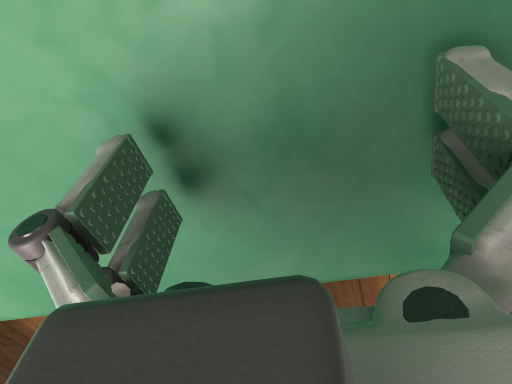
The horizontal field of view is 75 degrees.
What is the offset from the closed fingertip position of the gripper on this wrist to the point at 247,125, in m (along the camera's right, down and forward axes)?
(-0.015, -0.014, 0.014)

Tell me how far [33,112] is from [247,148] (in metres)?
0.098

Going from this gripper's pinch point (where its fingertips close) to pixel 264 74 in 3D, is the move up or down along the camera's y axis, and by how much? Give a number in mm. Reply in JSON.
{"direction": "up", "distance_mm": 31}

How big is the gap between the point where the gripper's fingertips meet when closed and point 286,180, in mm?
34

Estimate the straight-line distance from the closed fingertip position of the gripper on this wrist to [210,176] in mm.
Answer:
49

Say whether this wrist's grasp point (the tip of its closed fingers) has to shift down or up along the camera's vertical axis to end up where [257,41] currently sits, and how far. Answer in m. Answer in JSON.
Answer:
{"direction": "up", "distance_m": 0.041}

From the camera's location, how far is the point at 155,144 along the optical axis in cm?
15.8

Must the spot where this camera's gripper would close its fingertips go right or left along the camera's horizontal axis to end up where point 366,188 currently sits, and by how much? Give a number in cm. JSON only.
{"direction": "right", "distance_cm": 4.5}

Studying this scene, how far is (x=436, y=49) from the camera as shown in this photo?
0.123 metres

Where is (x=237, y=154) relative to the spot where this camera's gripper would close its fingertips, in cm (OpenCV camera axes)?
(-2.0, -0.2, 2.4)

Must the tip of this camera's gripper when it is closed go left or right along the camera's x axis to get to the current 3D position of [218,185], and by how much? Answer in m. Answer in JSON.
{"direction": "left", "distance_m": 0.030}

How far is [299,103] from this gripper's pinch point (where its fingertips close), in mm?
24

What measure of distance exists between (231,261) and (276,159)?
84mm

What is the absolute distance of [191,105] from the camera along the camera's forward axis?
0.471ft

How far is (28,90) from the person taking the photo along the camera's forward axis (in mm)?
144

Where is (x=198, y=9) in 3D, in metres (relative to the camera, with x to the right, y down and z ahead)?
(-0.021, -0.065, 0.119)

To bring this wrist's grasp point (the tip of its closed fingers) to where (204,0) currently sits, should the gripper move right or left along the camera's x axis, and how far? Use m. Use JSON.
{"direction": "left", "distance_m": 0.029}

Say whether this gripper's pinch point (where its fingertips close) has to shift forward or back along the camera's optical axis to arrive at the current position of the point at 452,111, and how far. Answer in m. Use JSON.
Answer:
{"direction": "back", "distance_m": 0.032}

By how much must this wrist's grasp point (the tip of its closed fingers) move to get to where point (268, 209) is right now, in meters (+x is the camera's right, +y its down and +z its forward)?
(-0.004, 0.025, 0.046)

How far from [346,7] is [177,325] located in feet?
0.399
